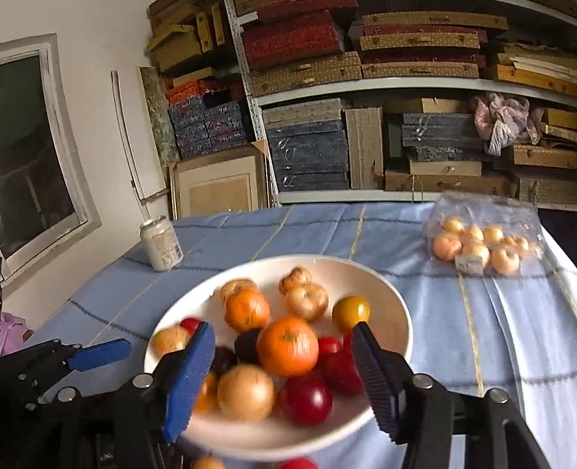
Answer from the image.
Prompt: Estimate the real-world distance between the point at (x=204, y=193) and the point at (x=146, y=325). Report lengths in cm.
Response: ~121.1cm

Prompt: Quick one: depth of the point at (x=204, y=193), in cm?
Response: ~145.5cm

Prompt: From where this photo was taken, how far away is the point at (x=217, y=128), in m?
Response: ~1.464m

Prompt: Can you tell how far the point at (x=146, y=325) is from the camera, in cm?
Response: ~32.7cm

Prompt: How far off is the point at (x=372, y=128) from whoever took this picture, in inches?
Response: ~46.0in

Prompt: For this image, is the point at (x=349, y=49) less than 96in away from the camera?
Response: yes

